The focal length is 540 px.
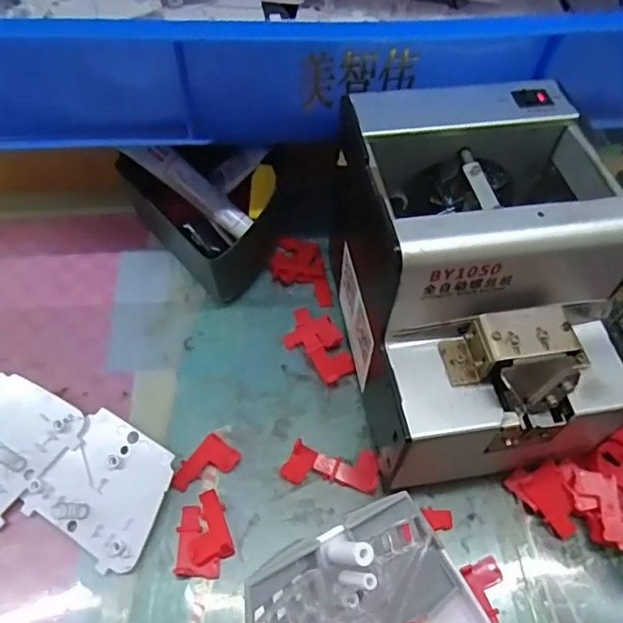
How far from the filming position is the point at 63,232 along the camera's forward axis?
0.428m

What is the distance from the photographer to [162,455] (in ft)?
0.998

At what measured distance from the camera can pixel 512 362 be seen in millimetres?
254

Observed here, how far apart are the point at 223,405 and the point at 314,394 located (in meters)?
0.058

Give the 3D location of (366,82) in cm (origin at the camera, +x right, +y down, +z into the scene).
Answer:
(3.2, -13.3, 31.6)

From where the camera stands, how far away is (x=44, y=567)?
0.290 m

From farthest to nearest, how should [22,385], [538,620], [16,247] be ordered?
[16,247], [22,385], [538,620]

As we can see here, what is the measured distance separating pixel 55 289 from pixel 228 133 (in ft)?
0.585

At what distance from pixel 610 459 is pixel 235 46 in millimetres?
323

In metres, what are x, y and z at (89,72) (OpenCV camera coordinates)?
(-0.120, -0.130, 0.294)

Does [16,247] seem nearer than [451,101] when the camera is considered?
No

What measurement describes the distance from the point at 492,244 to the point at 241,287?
203mm

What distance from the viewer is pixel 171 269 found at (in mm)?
409

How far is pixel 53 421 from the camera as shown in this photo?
31.5 cm

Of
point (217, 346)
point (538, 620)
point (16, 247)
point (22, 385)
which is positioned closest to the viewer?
point (538, 620)

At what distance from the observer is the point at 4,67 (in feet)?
0.931

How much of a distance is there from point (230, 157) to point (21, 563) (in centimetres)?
29.7

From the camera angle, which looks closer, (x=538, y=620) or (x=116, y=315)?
(x=538, y=620)

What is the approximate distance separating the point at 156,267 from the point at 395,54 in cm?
22.4

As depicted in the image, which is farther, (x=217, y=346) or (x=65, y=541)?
(x=217, y=346)

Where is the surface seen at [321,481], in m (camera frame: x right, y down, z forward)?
(0.006, 0.101, 0.321)

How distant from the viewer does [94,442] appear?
0.315 metres

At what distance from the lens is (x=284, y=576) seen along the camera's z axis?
0.166 m
